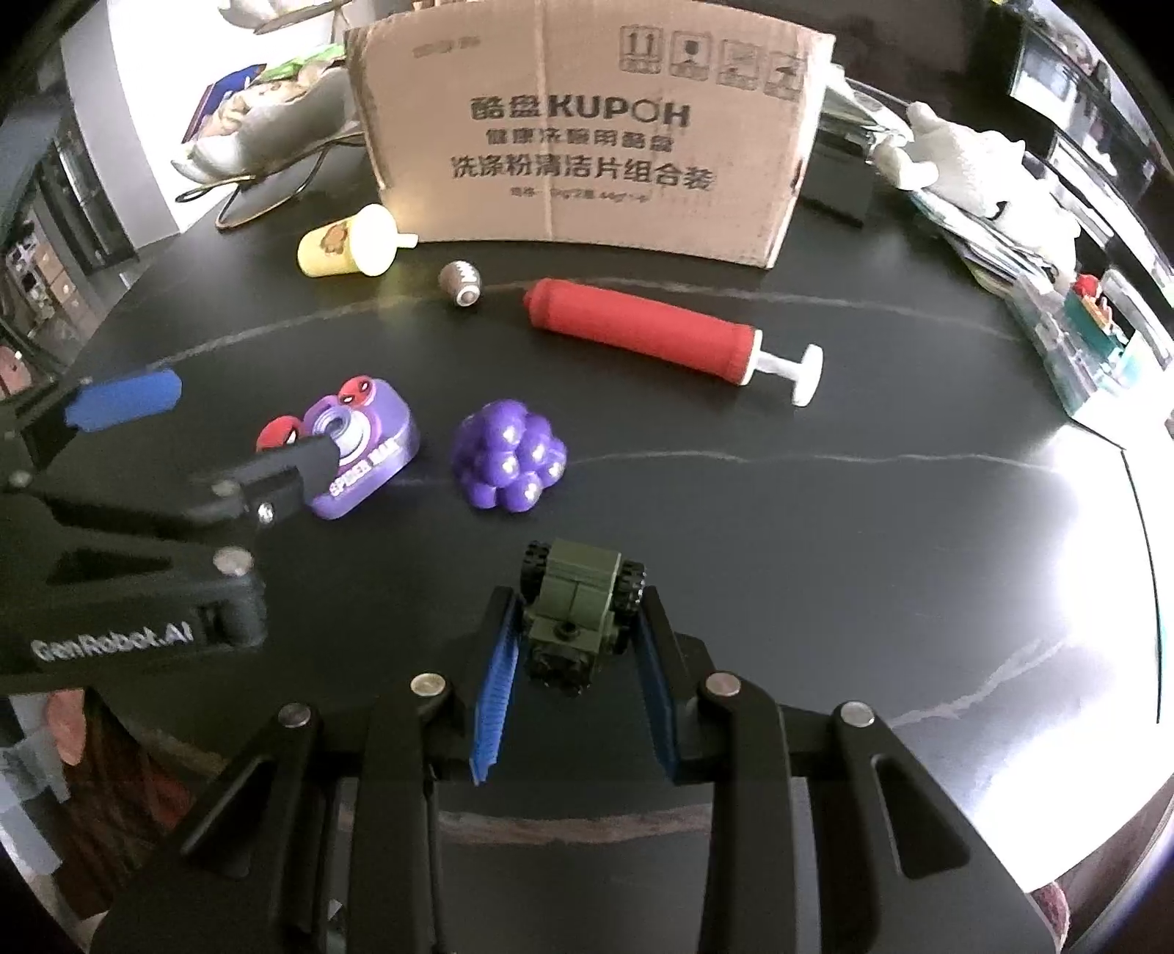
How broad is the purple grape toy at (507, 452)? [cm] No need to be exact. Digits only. 4
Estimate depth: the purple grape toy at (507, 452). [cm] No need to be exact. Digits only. 14
